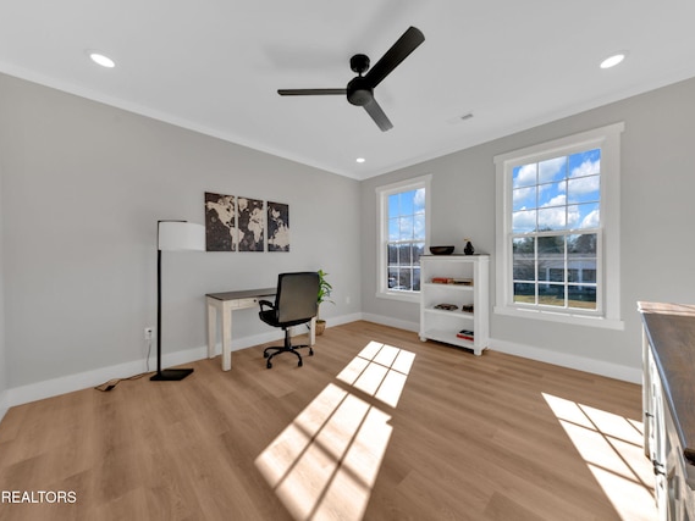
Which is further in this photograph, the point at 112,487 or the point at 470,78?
the point at 470,78

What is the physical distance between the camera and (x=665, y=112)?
225 cm

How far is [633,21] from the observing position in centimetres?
170

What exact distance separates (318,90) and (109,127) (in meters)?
2.12

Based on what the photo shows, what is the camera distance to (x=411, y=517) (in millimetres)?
1264

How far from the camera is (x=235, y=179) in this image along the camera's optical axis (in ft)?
11.4

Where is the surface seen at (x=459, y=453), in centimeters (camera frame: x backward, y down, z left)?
(-166, 118, -69)

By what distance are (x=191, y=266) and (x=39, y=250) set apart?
1123mm

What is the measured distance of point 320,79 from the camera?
7.78 feet

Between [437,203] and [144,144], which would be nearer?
[144,144]

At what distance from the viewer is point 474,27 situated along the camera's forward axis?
1.79 meters

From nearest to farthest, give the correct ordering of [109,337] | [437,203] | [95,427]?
[95,427]
[109,337]
[437,203]

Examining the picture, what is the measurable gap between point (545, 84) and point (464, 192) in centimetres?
141

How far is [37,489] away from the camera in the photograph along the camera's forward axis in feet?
4.87

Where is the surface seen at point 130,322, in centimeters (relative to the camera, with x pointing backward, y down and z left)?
(-277, 61, 211)

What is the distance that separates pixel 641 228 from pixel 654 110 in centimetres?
103

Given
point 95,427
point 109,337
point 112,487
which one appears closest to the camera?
point 112,487

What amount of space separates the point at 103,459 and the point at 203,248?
1.69m

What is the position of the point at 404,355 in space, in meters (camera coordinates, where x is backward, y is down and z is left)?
(-3.23, 1.13, -0.69)

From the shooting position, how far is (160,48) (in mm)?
2056

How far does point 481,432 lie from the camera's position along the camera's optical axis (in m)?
1.83

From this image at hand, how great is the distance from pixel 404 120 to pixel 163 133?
2.58 m

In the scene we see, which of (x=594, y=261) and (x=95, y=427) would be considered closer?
(x=95, y=427)
